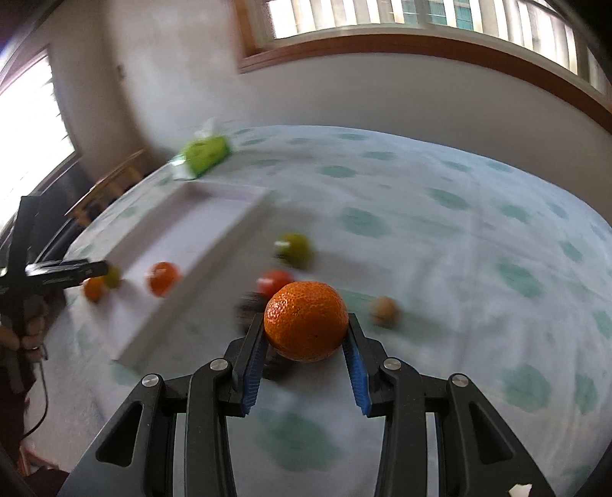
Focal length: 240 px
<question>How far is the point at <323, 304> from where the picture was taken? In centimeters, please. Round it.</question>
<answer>~10 centimeters.</answer>
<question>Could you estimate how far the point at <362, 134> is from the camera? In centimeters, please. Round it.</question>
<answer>~49 centimeters.</answer>
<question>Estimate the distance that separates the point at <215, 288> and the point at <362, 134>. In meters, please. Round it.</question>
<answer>~0.48 meters.</answer>
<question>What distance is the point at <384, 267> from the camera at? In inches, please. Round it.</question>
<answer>~9 inches.</answer>
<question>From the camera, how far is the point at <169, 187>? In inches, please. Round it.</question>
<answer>~19 inches.</answer>
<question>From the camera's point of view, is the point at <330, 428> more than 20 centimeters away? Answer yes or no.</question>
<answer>No.</answer>
